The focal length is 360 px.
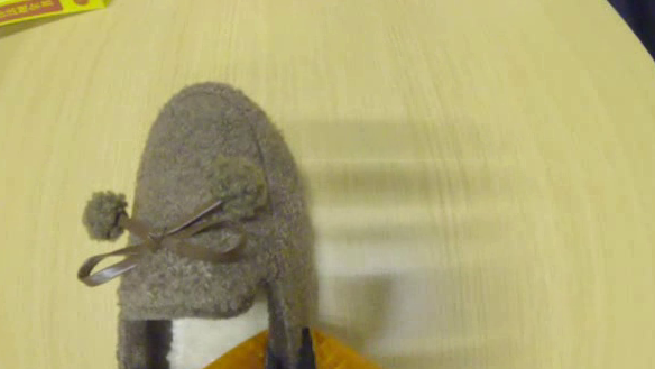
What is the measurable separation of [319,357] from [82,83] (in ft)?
0.93

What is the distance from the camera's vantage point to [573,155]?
0.22m

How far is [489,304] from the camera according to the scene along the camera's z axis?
17.6cm

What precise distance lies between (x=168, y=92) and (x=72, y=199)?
109mm

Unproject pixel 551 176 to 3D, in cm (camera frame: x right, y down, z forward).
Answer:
(15.3, -0.5, 21.2)

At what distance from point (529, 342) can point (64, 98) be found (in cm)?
38.6

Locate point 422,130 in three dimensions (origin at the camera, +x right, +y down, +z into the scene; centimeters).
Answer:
(6.0, -3.9, 22.2)

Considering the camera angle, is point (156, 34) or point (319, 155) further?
point (156, 34)

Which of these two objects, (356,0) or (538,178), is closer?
(538,178)

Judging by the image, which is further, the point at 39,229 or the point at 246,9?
the point at 246,9

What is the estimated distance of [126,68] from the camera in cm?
24.1

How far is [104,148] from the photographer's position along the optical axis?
210mm

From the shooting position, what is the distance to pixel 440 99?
0.767ft

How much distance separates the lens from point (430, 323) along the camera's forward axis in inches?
6.77

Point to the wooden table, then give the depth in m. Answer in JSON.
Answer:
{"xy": [471, 100], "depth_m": 0.235}

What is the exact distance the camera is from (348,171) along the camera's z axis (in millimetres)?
208

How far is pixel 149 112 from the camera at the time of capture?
0.22m

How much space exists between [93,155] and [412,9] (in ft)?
0.95

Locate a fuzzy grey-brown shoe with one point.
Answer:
(213, 214)
